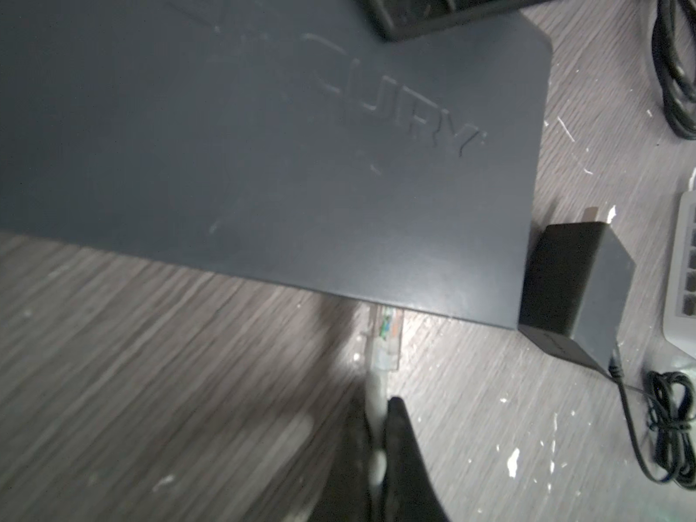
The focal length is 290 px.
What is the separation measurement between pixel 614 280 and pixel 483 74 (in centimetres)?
9.6

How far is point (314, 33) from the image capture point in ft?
0.238

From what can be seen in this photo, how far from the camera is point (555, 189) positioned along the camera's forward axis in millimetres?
138

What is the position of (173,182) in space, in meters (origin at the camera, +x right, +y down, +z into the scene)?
(-0.036, -0.015, 0.063)

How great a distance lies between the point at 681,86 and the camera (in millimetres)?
168

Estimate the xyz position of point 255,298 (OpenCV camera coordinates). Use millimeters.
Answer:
(-26, 10, 88)

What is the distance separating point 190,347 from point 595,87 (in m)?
0.227

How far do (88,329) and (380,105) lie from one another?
0.294 ft

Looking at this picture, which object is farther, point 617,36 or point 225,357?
point 617,36

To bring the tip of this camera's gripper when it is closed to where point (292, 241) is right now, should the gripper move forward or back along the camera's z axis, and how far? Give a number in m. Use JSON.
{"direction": "back", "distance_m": 0.024}

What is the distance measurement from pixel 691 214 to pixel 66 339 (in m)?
0.324

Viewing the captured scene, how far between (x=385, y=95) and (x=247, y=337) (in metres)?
0.075

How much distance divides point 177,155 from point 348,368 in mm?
73

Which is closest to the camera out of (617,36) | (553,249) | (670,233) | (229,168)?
(229,168)

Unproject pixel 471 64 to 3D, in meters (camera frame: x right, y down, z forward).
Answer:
(0.041, -0.060, 0.090)

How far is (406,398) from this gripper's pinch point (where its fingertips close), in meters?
0.018

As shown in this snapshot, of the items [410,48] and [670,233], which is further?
[670,233]

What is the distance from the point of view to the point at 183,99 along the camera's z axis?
0.210 ft

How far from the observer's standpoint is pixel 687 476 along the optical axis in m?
0.161

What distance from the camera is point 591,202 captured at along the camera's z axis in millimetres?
149

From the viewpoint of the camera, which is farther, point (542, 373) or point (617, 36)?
point (617, 36)

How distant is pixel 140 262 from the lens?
0.258 feet

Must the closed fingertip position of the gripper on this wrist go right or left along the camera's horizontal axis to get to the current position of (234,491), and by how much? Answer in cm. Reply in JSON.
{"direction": "left", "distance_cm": 3.9}

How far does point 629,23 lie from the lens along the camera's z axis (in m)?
0.165

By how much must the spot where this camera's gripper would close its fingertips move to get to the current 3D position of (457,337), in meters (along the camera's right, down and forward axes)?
(0.037, -0.019, 0.020)

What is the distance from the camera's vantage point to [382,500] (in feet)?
0.244

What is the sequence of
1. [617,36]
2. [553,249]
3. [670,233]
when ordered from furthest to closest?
[670,233], [617,36], [553,249]
